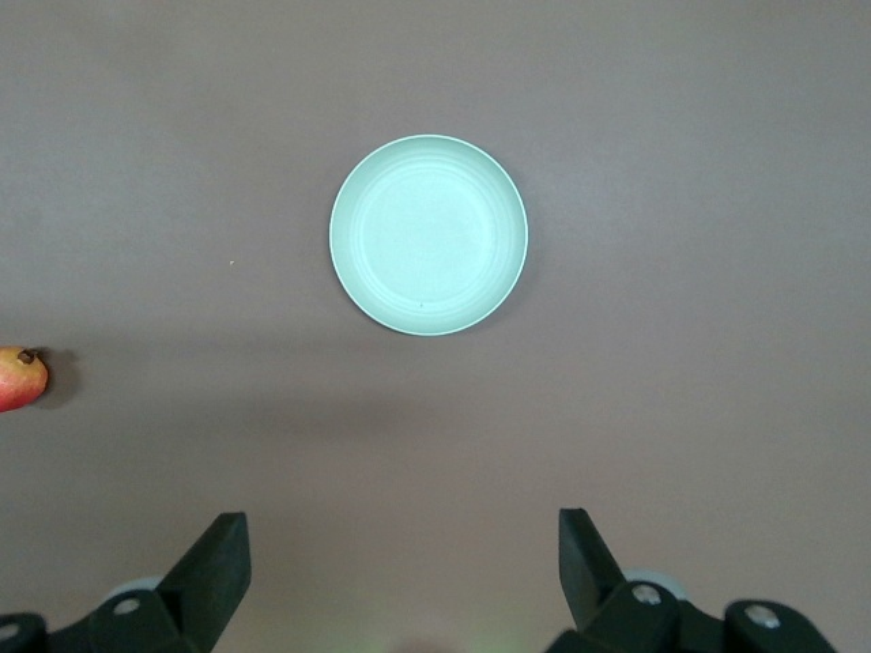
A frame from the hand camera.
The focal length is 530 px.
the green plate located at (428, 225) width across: 22.6 cm
